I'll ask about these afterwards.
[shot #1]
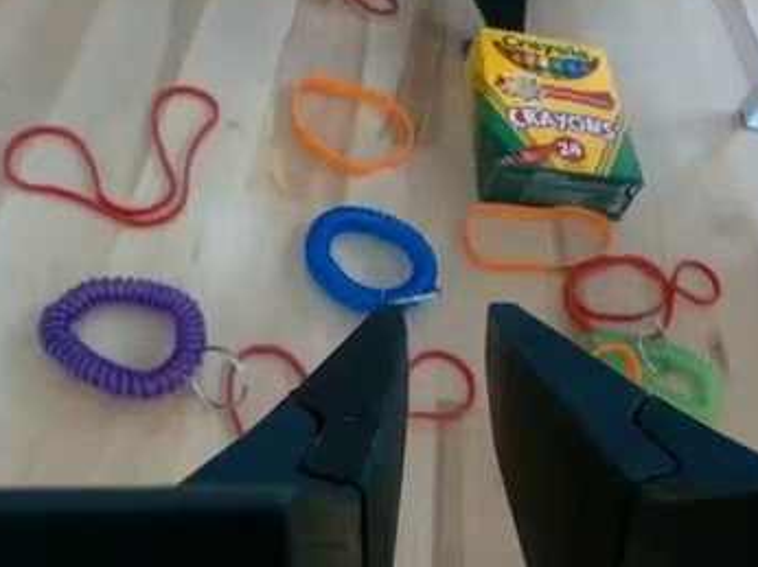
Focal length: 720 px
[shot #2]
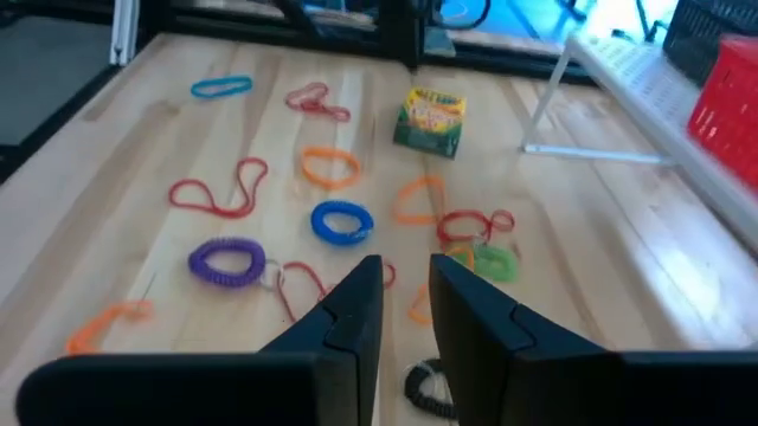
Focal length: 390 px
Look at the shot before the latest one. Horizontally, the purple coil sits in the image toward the left.
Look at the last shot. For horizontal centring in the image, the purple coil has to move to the right.
